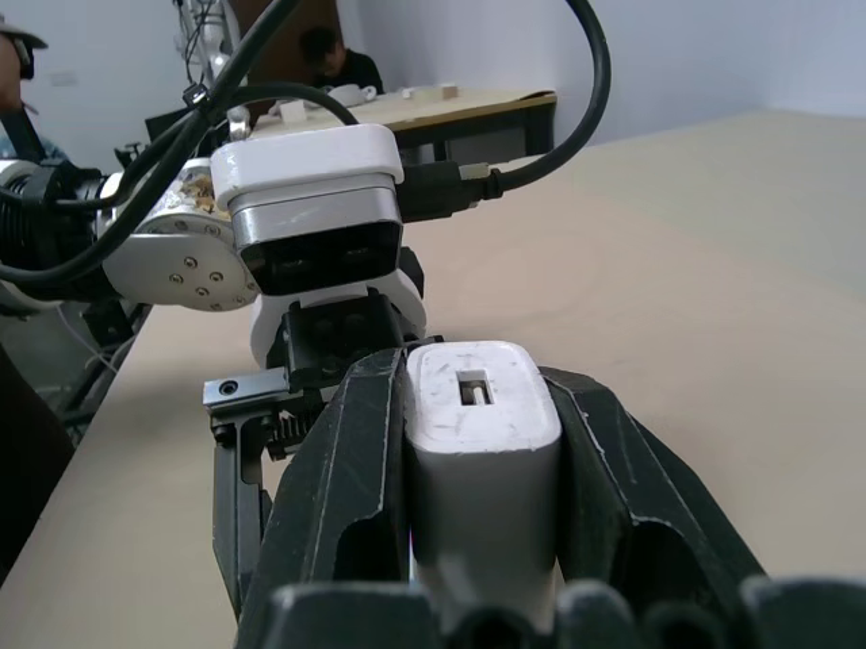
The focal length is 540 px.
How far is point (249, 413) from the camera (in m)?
0.15
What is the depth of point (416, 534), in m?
0.08
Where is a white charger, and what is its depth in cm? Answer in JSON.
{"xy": [483, 460], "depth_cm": 7.0}
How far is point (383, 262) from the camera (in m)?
0.17
